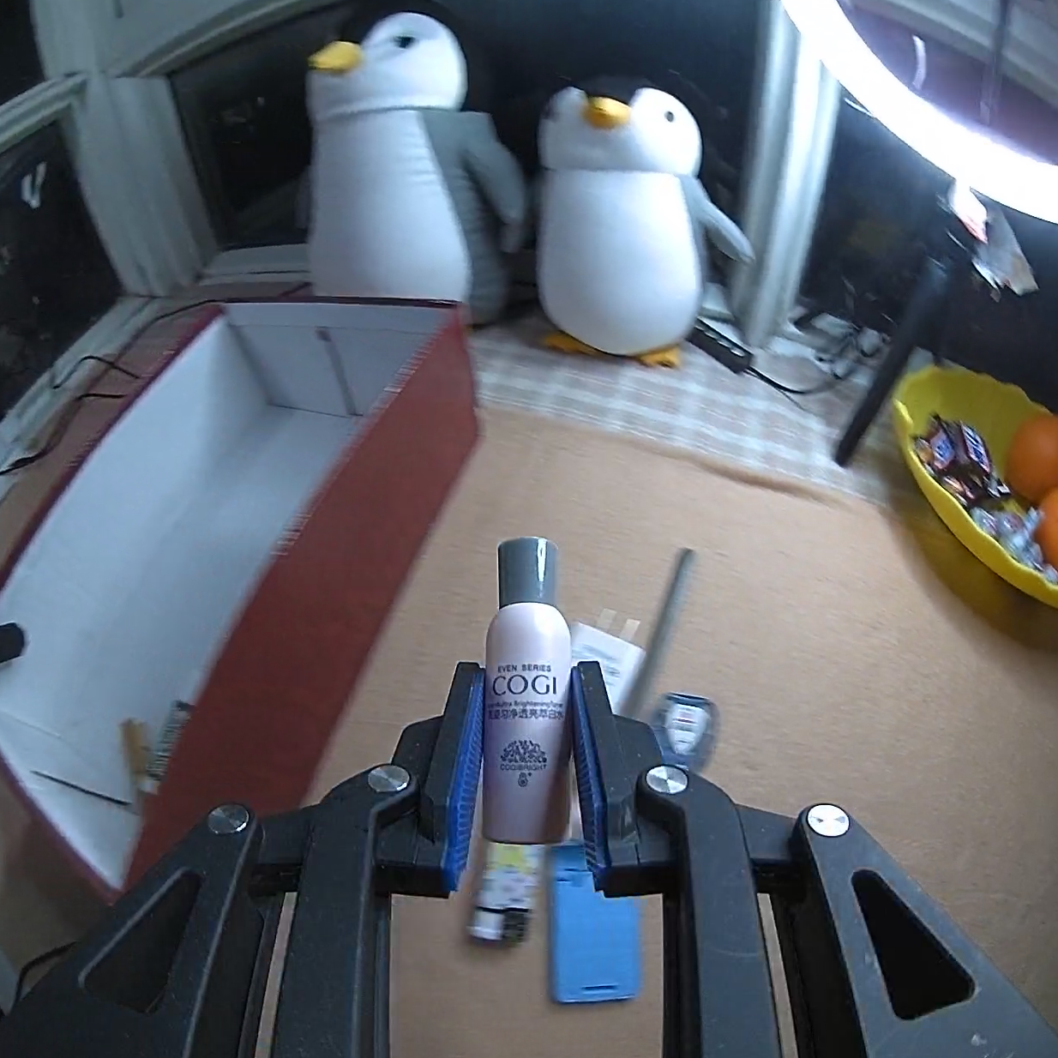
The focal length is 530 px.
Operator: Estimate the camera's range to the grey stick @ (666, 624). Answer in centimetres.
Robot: 26.2 cm.
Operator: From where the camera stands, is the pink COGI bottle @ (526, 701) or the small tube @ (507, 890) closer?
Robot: The pink COGI bottle.
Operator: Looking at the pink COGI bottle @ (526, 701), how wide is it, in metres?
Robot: 0.018 m.
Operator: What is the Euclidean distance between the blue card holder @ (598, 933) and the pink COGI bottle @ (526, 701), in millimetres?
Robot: 152 mm.
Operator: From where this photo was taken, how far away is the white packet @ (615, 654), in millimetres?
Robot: 231 mm.
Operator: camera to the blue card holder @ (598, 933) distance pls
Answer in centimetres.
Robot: 17.7 cm.
